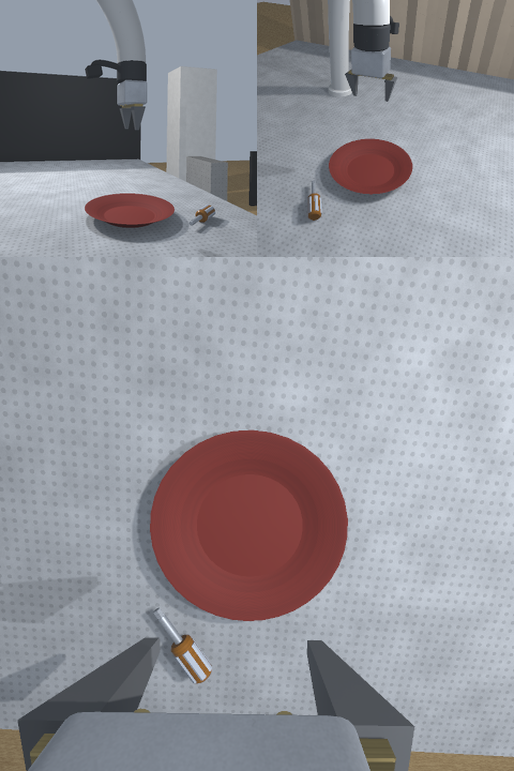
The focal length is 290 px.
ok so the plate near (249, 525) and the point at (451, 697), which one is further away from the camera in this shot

the point at (451, 697)

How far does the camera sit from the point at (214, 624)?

around 34.9 centimeters

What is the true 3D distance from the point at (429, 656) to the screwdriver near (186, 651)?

around 30.1 centimeters

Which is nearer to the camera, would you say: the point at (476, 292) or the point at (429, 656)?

the point at (476, 292)

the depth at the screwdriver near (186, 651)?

around 32.8 centimeters

